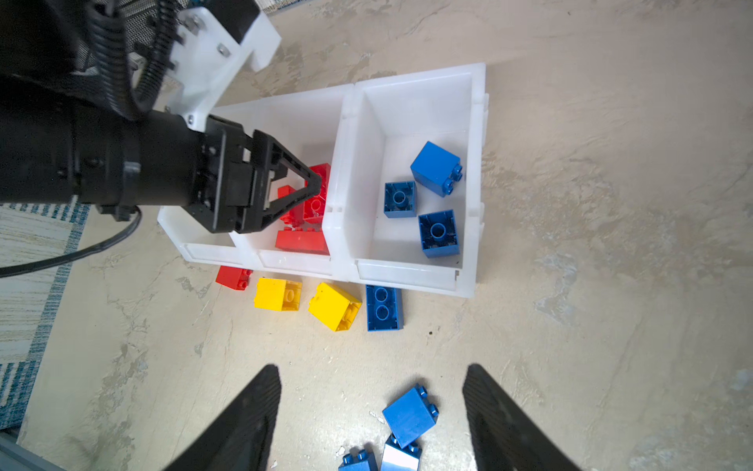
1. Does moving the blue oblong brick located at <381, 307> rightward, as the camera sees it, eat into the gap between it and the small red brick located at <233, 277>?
no
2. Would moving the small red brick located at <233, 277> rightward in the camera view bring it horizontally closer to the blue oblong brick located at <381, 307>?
yes
